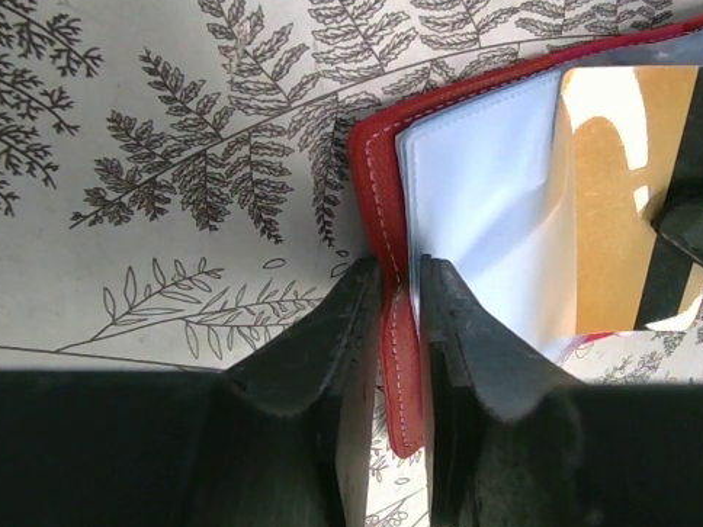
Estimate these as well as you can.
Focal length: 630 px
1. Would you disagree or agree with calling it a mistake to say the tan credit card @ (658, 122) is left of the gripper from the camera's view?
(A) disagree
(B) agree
B
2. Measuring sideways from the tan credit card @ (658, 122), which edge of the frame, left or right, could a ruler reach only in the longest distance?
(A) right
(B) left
B
